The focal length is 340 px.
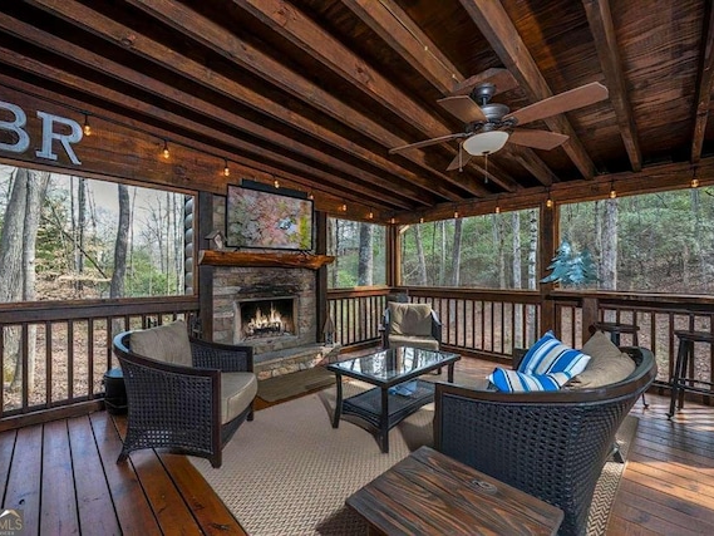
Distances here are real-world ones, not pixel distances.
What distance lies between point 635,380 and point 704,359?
6.81 metres

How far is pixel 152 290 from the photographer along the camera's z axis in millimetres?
3741

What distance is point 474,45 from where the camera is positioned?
218 cm

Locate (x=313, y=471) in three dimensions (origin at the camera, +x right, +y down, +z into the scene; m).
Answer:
(-0.30, 1.38, 2.30)

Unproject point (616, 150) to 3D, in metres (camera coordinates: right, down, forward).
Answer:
(2.87, -1.31, 3.88)

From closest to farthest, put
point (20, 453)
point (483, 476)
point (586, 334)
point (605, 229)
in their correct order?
point (483, 476), point (20, 453), point (586, 334), point (605, 229)

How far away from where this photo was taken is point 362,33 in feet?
6.95

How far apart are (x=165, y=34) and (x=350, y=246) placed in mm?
4729

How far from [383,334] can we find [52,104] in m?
4.39

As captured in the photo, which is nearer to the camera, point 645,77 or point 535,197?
point 645,77

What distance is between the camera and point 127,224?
12.0 ft

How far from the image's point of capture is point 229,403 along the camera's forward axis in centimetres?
237

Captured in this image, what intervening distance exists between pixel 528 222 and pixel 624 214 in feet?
5.88

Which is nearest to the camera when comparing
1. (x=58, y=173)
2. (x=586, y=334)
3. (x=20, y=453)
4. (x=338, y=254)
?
(x=20, y=453)

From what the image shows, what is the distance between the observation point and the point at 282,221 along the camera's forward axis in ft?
15.6

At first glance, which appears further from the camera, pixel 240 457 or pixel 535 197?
pixel 535 197

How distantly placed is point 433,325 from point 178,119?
3.80 m

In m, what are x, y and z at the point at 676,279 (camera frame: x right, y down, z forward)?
(6.49, 0.23, 7.15)

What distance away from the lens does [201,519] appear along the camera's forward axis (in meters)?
1.83

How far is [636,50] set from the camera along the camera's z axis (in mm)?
2226

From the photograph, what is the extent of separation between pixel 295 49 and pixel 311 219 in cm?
294

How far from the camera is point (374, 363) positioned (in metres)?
3.16

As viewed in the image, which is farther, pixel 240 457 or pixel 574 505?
pixel 240 457
